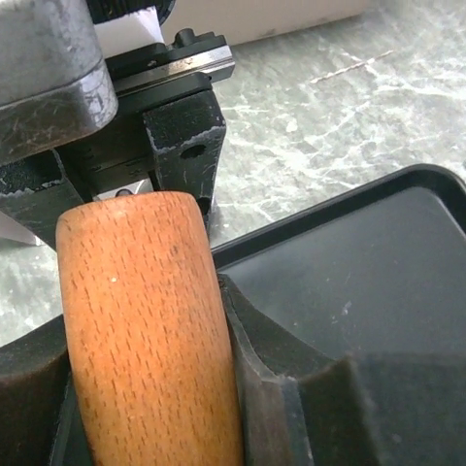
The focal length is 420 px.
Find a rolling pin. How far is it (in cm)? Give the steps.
Position in the image: (145, 317)
Endpoints: (68, 347), (227, 323)
Apparent size = √((227 - 68)² + (347 - 323)²) = 161 px
Real size ≈ 3.2 cm
Depth = focal length · real size / apparent size = 420 · 3.2 / 161 = 8.3 cm
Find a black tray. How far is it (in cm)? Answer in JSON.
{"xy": [387, 272], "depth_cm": 40.0}
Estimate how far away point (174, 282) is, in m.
0.083
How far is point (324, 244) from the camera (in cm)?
41.9
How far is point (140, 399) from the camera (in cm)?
7.7
